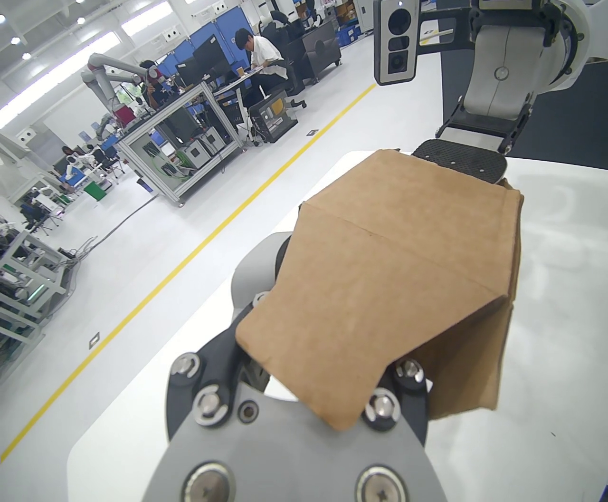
[request] Say which is nearer to the lens: pixel (187, 157) or pixel (533, 149).
Options: pixel (187, 157) | pixel (533, 149)
[reply] pixel (533, 149)
[request] Say which is nearer to the lens: pixel (99, 471) or pixel (318, 141).
Options: pixel (318, 141) | pixel (99, 471)
[reply] pixel (99, 471)
[request] Say which is nearer to the lens: pixel (271, 159) or pixel (117, 348).
Options: pixel (271, 159) | pixel (117, 348)
[reply] pixel (117, 348)
[request] For this image, determine the depth of pixel (255, 185).
Options: 3.70m | 6.19m | 10.35m | 2.22m
[reply] 2.22m
[request] Taking depth into account, what's the distance between pixel (99, 471) and pixel (117, 348)?
Options: 2.58m | 1.67m
[reply] 1.67m
